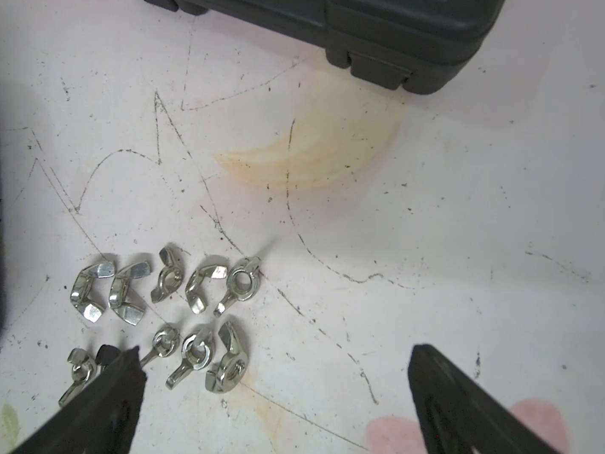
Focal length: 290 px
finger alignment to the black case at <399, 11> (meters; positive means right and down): (+0.051, -0.100)
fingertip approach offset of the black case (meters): 0.077
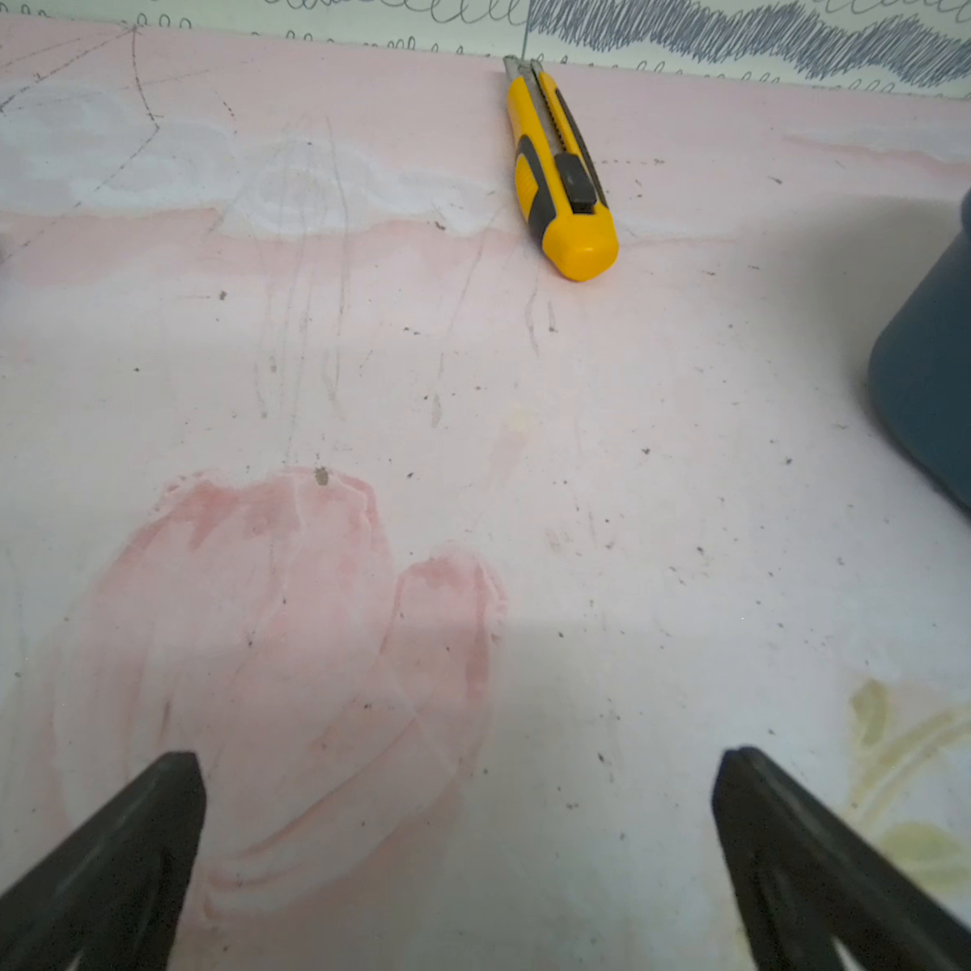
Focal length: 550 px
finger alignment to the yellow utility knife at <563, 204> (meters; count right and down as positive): (+0.043, -0.080)
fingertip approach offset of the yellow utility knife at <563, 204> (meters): 0.186
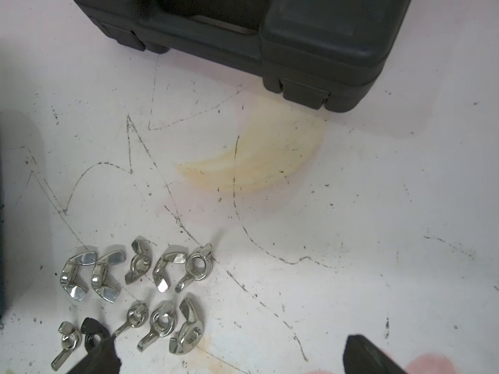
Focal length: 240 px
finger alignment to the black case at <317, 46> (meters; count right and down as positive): (+0.045, -0.103)
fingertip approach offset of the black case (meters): 0.091
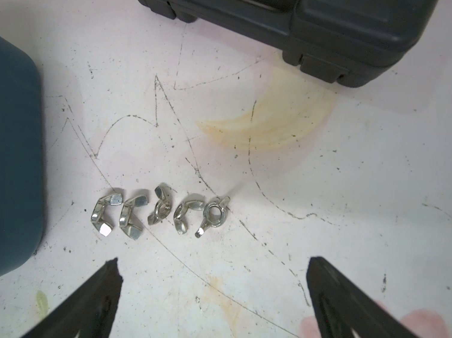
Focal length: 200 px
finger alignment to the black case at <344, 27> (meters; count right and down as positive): (+0.076, -0.098)
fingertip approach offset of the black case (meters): 0.075
